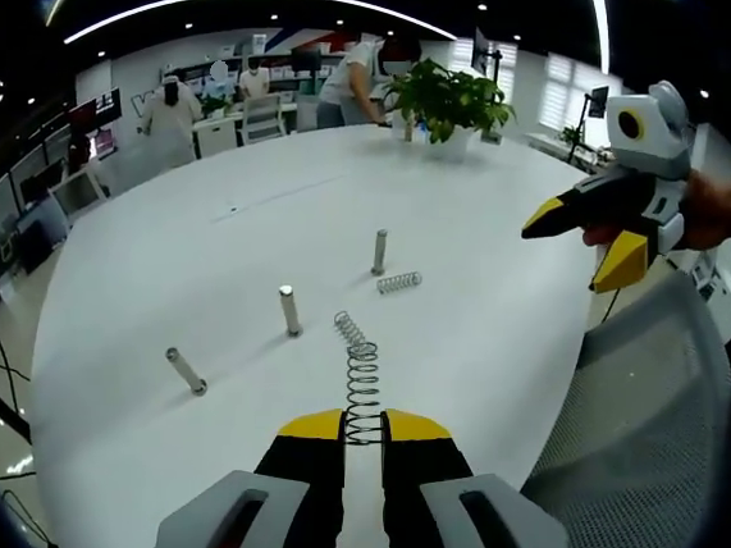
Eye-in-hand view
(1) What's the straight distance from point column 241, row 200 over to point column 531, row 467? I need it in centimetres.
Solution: ~62.4 centimetres.
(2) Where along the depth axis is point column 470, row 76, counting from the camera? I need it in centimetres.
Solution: ~60.8 centimetres.
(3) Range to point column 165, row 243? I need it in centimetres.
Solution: ~38.6 centimetres.
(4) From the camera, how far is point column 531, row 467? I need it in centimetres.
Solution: ~15.2 centimetres.
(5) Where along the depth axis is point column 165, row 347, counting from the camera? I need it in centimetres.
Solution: ~23.1 centimetres.
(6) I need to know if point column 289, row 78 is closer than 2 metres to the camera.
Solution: No.
